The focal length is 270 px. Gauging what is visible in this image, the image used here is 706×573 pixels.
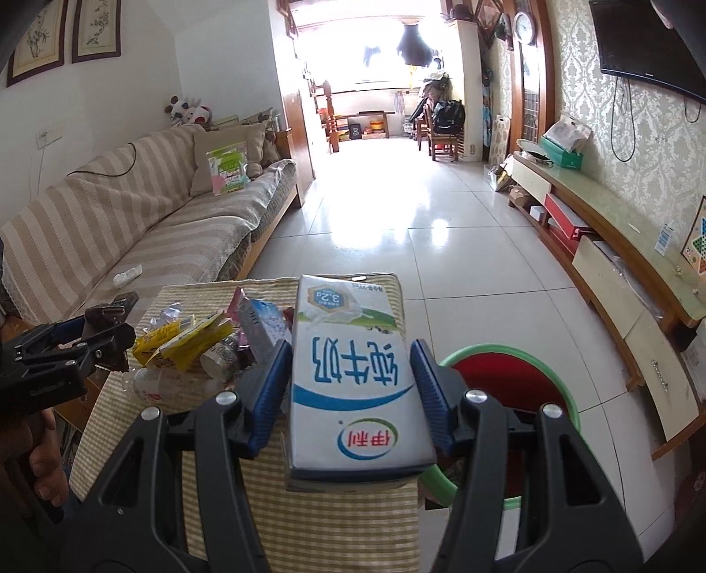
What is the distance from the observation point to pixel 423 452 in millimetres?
76

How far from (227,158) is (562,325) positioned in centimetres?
186.7

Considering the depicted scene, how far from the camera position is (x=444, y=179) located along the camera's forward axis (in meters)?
2.217

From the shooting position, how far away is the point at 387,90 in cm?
365.0

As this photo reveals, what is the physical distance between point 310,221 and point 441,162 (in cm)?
174.7

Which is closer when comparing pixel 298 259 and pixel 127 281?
pixel 127 281

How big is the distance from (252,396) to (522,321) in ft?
3.597

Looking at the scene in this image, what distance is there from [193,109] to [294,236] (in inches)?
51.64

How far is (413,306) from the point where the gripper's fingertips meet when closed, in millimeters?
963

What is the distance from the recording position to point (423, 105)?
112.09 inches

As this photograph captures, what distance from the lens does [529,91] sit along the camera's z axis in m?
1.411

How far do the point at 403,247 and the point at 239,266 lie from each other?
32.57 inches

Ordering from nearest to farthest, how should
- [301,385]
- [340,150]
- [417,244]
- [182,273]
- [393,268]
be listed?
1. [301,385]
2. [182,273]
3. [393,268]
4. [417,244]
5. [340,150]

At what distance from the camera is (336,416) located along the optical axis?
84 millimetres

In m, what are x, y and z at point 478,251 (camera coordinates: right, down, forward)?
(0.657, -0.130, 1.300)

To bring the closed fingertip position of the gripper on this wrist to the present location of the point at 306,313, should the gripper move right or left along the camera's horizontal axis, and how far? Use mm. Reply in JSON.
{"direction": "left", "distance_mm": 22}

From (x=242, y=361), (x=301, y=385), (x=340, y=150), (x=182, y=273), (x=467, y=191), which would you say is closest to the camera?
(x=301, y=385)

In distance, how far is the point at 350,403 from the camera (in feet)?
0.292

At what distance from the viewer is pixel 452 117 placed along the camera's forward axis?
2.367 meters

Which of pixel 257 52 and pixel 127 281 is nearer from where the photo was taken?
pixel 127 281

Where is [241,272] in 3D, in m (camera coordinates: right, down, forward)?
(-0.436, -0.016, 1.019)

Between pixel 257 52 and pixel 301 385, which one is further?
pixel 257 52

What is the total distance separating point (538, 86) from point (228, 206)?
223.3cm

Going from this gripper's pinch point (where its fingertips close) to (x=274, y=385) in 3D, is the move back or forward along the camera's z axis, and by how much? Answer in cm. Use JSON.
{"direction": "back", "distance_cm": 4.0}

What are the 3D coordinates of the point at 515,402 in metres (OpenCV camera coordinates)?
(0.281, 0.216, 0.367)

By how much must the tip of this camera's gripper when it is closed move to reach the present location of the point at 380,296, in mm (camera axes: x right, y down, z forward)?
(14, -26, 14)

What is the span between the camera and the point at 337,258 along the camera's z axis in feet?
4.539
